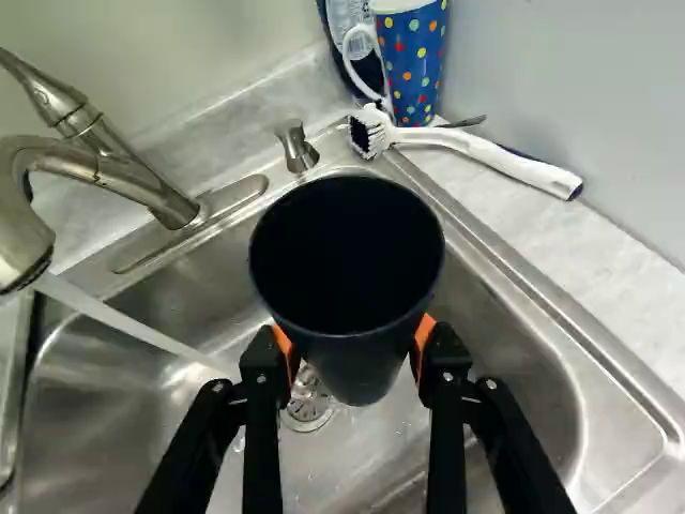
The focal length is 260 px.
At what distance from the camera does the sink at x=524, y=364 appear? 23.5 centimetres
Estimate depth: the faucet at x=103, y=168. 23.4 centimetres
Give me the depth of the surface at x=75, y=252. 39.4 centimetres
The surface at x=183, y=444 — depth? 9.3 centimetres
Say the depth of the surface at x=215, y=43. 33.0 centimetres
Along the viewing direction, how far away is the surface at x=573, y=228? 25.3 centimetres
